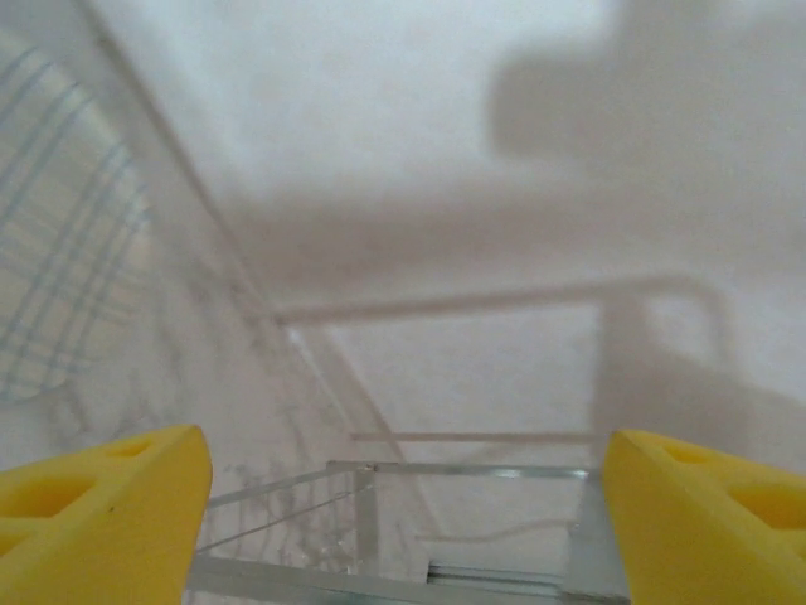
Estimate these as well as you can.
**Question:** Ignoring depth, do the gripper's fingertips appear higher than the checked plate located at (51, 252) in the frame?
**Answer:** No.

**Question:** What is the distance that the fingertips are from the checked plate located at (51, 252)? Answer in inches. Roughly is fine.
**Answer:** 14 inches.

